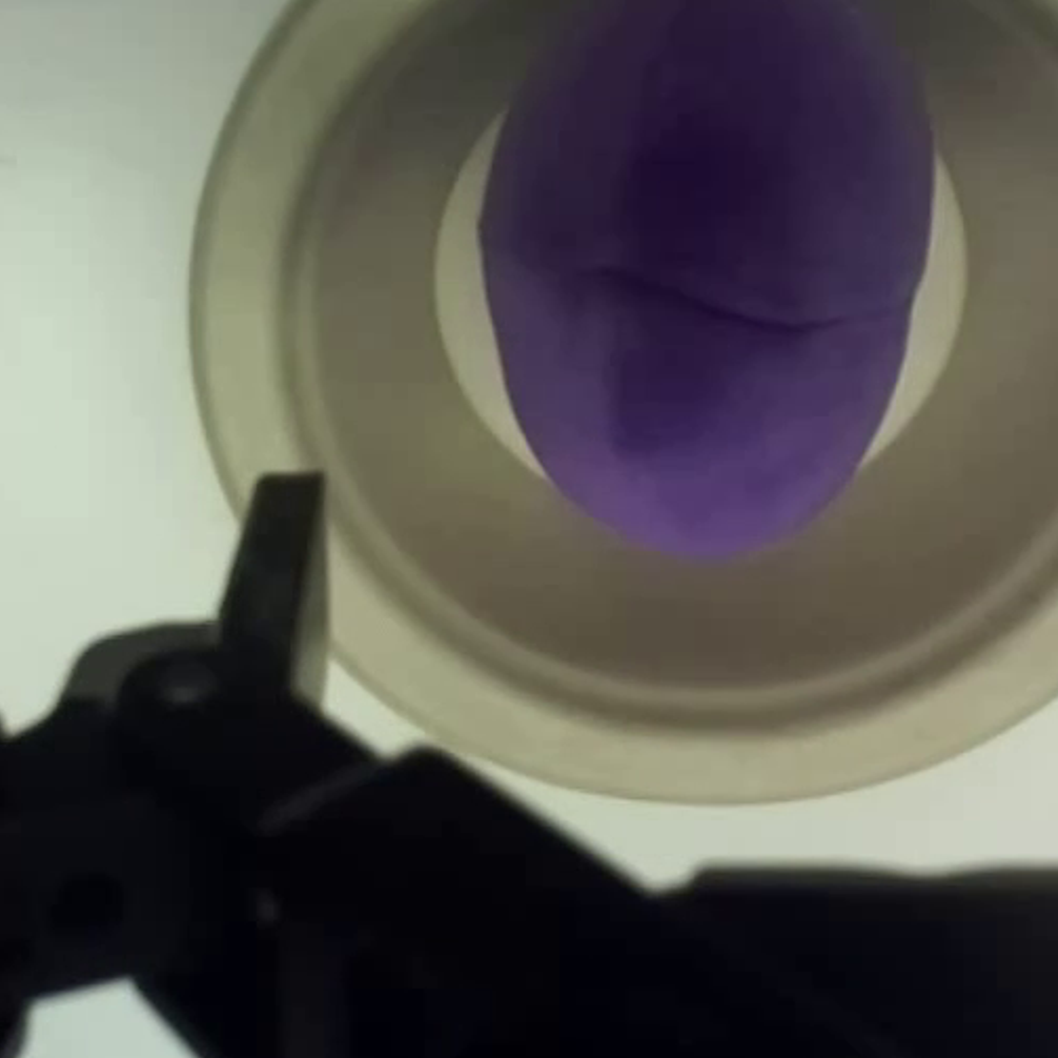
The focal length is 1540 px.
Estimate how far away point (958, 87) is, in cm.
23.7
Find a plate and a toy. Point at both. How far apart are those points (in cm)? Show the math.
Plate: pixel (257, 268), depth ≈ 24.3 cm
Toy: pixel (707, 228), depth ≈ 18.9 cm
Difference across the image ≈ 6.1 cm
Depth difference = 24.3 − 18.9 = 5.4 cm
Total distance = √(difference across the image² + depth difference²) = √(6.1² + 5.4²) = 8.1 cm
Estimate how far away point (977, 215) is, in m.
0.251
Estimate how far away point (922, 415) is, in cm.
26.2
